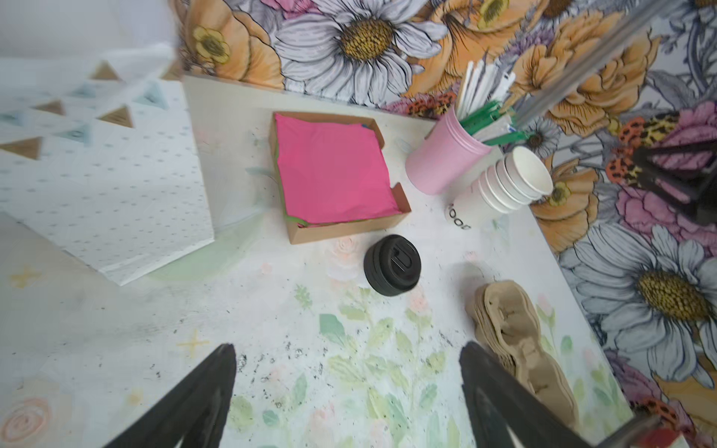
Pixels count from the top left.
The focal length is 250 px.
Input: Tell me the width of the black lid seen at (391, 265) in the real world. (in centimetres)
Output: Roughly 9.6 centimetres
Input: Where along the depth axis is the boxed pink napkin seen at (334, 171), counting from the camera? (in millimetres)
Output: Roughly 435 millimetres
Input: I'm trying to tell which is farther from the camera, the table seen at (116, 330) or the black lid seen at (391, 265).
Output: The black lid
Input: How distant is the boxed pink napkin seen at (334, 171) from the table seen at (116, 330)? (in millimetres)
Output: Roughly 338 millimetres
